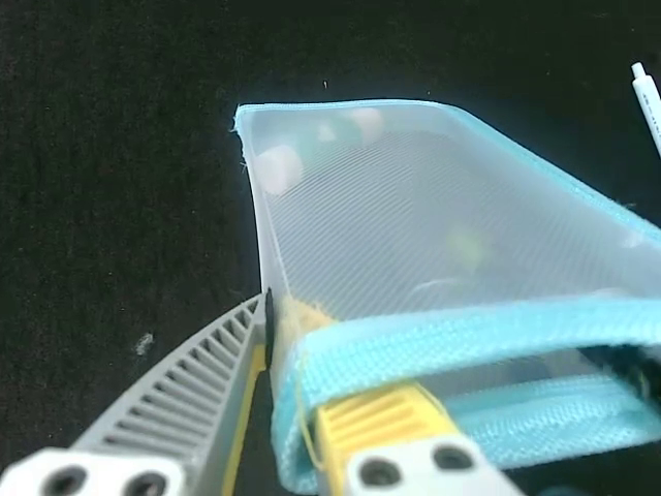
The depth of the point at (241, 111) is 0.280 metres.
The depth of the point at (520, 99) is 0.294 metres.
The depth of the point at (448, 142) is 0.266 metres.
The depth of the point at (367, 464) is 0.074 metres.
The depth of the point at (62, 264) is 0.261 metres.
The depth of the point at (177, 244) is 0.266 metres.
